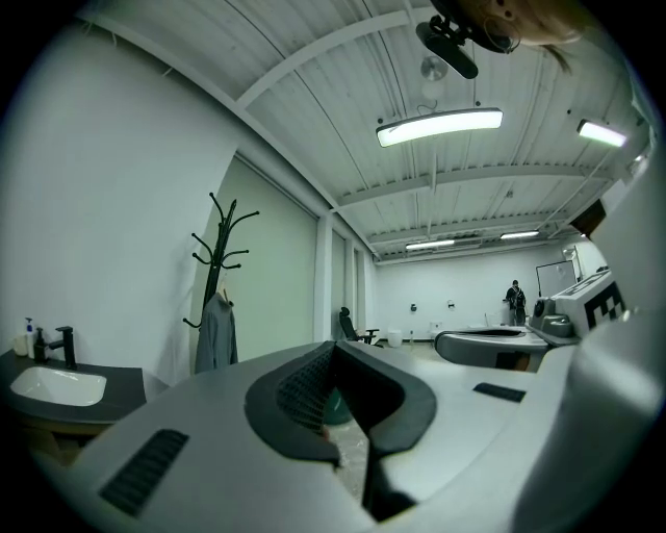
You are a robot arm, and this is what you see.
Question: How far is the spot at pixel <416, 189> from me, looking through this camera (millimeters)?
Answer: About 1956 mm

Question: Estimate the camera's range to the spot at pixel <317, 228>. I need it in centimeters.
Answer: About 250.3 cm

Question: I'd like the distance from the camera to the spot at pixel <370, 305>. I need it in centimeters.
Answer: About 401.6 cm

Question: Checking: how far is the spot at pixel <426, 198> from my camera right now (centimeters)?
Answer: About 237.5 cm

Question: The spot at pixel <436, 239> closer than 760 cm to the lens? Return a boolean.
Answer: True

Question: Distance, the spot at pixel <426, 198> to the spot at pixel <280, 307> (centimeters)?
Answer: About 282.5 cm

